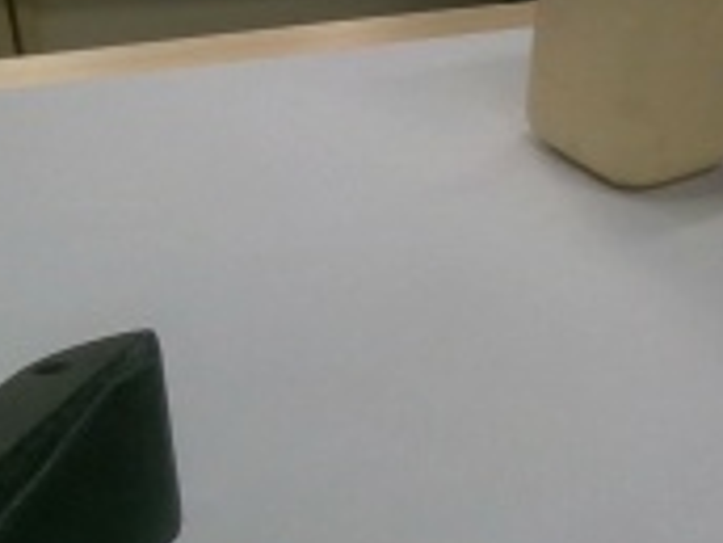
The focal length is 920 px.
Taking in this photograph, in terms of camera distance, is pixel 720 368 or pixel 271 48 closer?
pixel 720 368

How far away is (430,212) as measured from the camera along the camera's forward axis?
36.5 centimetres

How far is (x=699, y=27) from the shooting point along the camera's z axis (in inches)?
13.58

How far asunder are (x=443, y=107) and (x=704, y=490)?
26.5 centimetres

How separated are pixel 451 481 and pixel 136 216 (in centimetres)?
17.2

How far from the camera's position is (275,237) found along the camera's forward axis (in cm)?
34.3

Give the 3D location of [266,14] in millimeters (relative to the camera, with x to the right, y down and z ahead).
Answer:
(-159, -455, 1688)

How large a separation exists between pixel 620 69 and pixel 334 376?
0.585 ft

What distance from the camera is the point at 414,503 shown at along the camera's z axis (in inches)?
9.18

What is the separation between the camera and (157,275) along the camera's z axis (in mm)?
320

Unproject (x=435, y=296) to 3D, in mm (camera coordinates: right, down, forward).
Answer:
(26, 9, 315)

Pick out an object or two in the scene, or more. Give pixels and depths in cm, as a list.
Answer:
- cream square cup (657,31): 34.3 cm

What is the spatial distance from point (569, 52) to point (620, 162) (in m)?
0.05

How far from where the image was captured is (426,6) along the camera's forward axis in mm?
1852

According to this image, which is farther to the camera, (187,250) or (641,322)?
(187,250)

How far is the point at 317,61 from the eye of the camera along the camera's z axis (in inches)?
19.73

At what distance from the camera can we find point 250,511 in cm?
23.2

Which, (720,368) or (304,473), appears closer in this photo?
(304,473)
